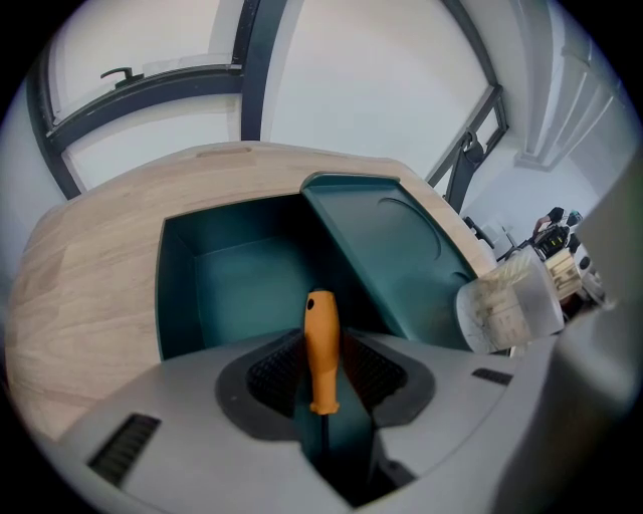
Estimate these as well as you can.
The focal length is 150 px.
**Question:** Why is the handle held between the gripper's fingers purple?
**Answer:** It's orange, not purple.

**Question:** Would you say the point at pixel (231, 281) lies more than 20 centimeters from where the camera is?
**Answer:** Nope

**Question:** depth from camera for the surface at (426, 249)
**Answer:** It's roughly 12.0 centimeters from the lens.

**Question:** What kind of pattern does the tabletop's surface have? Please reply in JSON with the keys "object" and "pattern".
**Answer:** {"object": "tabletop", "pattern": "light wood grain"}

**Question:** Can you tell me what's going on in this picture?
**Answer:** A gripper holds a tool above a table by a window, with an open container and its lid in front of it.

